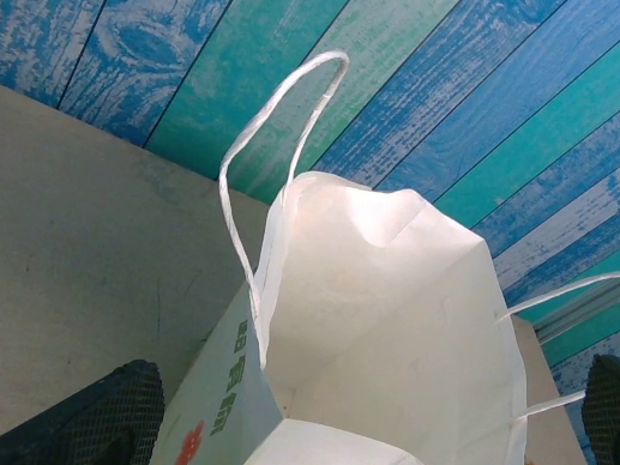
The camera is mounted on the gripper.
Still short of the white bag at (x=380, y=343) after the jaws advance 50 cm straight ahead? Answer yes or no. -> no
teleop check: sideways distance from claw to the white bag (cm)? -> 0.7 cm right
